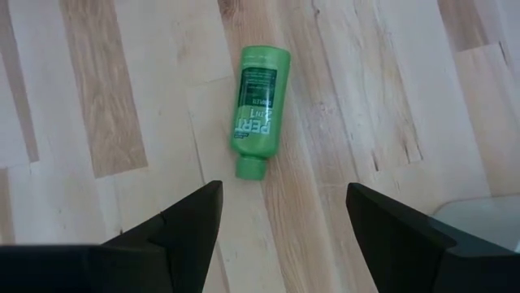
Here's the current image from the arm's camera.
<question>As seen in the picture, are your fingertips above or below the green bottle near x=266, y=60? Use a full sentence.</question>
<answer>In the picture, the fingertips are below the green bottle near x=266, y=60.</answer>
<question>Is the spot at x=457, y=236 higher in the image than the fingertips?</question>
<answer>No.</answer>
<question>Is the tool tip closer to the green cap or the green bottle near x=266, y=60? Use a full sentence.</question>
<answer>Of the green cap and the green bottle, the one with less distance to the fingertips is the green cap.</answer>
